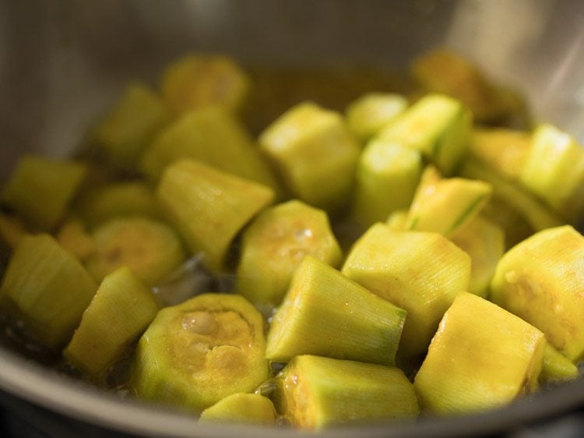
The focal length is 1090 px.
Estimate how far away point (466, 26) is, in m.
0.402
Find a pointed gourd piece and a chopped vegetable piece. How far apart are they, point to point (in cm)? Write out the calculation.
Pointed gourd piece: pixel (209, 147), depth ≈ 35.5 cm
Chopped vegetable piece: pixel (332, 319), depth ≈ 28.2 cm
Difference in the image plane ≈ 6.2 cm
Depth difference = 35.5 - 28.2 = 7.3 cm
Total distance = sqrt(difference in the image plane^2 + depth difference^2) = sqrt(6.2^2 + 7.3^2) = 9.6 cm
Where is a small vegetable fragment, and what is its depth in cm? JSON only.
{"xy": [343, 393], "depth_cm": 26.7}
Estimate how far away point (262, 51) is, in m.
0.425
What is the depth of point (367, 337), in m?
0.283
